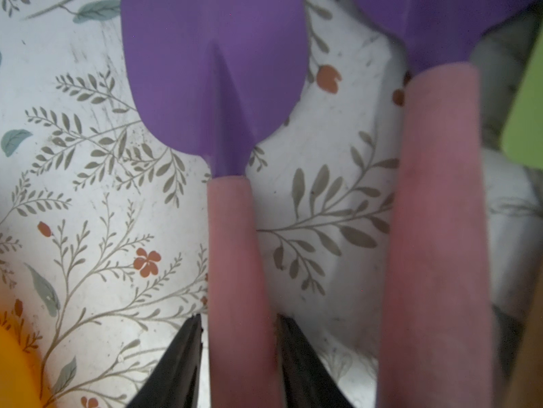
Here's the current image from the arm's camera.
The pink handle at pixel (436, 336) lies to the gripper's right.
